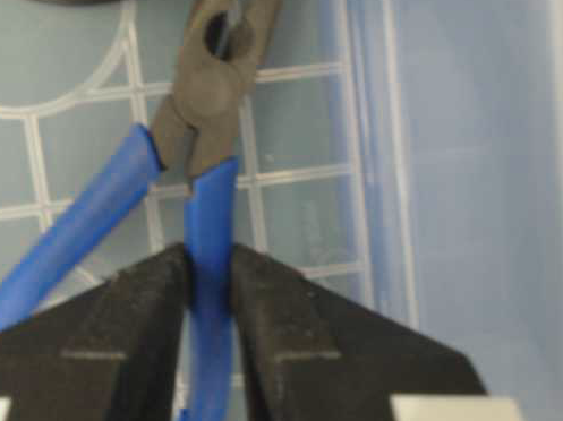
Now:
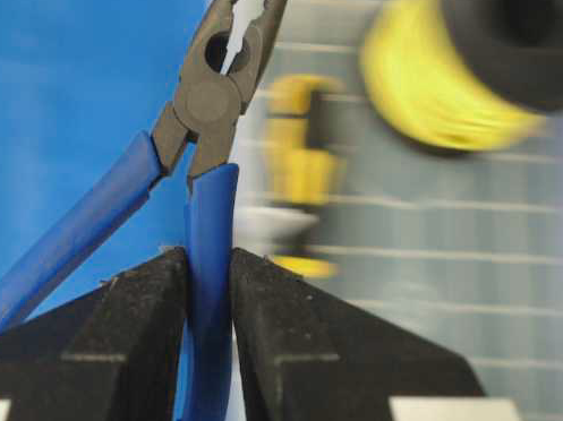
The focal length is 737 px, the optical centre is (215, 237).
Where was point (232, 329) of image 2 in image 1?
on the gripper
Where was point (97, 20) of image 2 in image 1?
out of view
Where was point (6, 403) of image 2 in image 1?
on the gripper
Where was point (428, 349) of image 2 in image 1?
on the gripper
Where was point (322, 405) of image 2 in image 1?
on the gripper
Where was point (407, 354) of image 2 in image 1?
on the gripper
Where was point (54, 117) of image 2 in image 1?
out of view
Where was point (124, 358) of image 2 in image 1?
on the gripper
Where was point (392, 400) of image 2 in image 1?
on the gripper
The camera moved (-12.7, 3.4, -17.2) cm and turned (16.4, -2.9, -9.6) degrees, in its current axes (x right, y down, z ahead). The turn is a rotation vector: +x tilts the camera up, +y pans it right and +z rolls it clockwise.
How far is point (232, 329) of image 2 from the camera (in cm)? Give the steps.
Same point in image 1: it moves with the camera, so can't triangulate
Estimated depth ≈ 14.2 cm
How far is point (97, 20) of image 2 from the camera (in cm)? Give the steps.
Same point in image 1: out of view, so can't triangulate
Estimated depth ≈ 35.6 cm
